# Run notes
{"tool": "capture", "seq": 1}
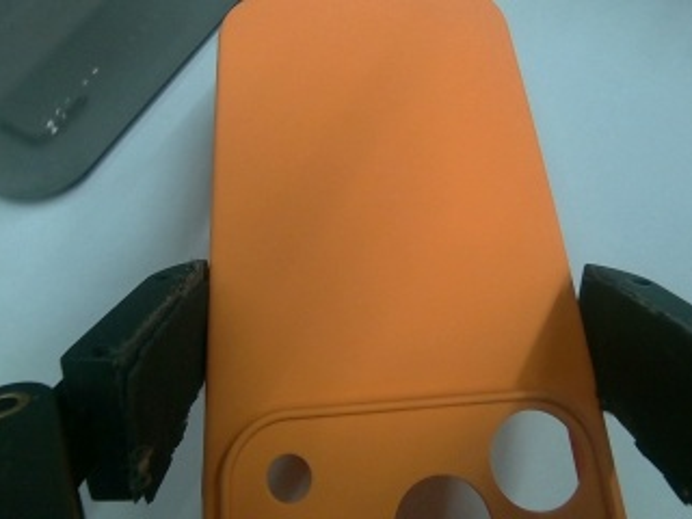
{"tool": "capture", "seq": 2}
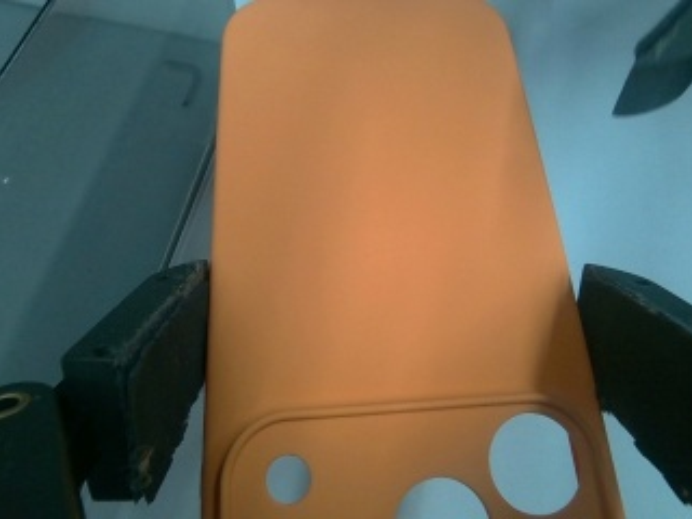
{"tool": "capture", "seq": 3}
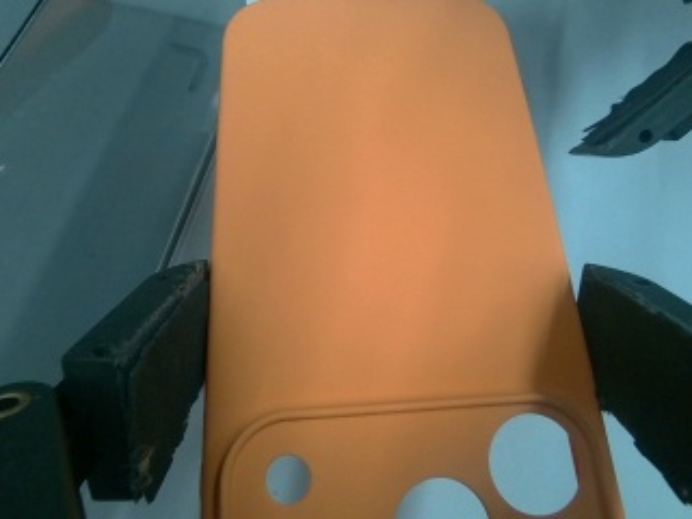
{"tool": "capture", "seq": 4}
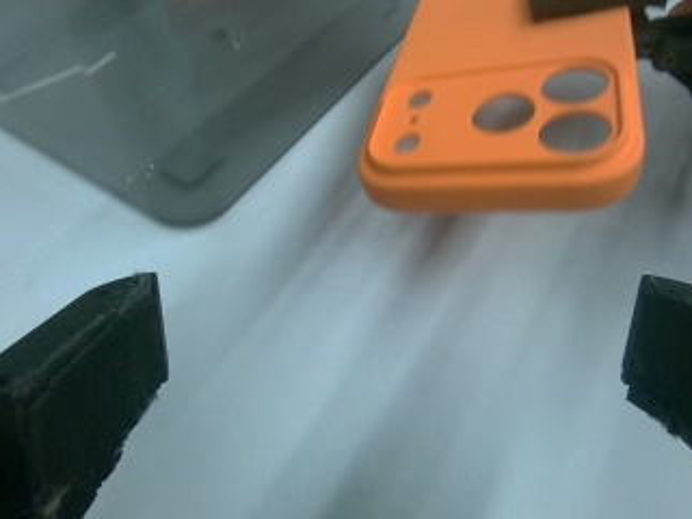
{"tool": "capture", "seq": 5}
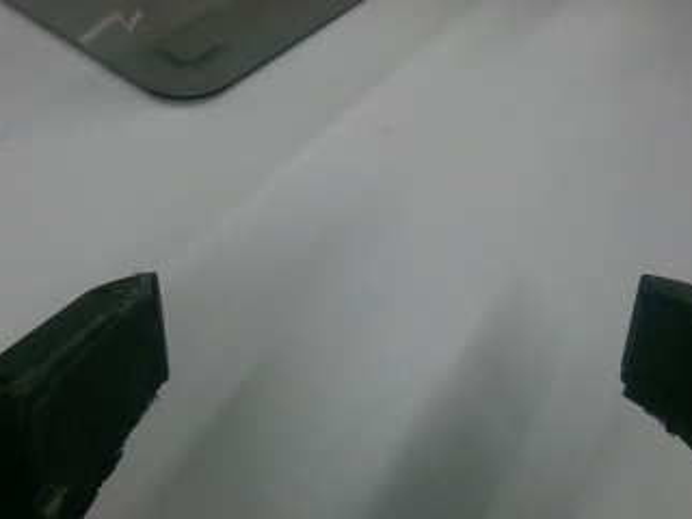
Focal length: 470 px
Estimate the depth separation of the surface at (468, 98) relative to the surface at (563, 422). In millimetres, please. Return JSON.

{"result_mm": 69}

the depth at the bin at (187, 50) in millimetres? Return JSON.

{"result_mm": 189}

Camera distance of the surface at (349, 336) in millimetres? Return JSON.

{"result_mm": 133}

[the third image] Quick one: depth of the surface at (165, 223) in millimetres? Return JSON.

{"result_mm": 179}

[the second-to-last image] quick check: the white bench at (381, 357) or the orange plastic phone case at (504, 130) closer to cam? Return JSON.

{"result": "orange plastic phone case"}

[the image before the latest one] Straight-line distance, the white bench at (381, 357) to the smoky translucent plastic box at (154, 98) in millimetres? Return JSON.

{"result_mm": 167}

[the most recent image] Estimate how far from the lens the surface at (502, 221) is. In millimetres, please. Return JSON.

{"result_mm": 161}

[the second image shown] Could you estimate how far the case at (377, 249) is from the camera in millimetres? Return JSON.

{"result_mm": 88}

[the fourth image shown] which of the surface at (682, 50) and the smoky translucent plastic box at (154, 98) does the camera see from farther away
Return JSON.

{"result": "smoky translucent plastic box at (154, 98)"}

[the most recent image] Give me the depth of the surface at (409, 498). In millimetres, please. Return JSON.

{"result_mm": 112}

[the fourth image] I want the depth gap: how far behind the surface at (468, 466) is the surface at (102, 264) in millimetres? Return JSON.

{"result_mm": 30}

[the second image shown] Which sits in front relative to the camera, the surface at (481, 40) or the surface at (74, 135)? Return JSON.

{"result": "surface at (481, 40)"}

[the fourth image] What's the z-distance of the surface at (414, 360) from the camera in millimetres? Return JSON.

{"result_mm": 167}

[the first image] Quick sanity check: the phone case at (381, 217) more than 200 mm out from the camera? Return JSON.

{"result": false}

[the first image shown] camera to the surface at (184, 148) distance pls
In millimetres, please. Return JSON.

{"result_mm": 154}

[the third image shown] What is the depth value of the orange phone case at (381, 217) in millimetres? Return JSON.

{"result_mm": 91}

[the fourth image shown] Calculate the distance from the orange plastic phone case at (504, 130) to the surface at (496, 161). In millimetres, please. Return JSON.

{"result_mm": 12}

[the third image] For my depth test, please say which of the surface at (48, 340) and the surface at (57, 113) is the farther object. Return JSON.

{"result": "surface at (57, 113)"}

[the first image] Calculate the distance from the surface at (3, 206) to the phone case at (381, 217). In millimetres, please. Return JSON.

{"result_mm": 125}

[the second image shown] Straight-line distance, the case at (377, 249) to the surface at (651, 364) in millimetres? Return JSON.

{"result_mm": 48}

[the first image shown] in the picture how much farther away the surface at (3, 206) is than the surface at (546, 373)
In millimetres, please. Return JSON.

{"result_mm": 65}

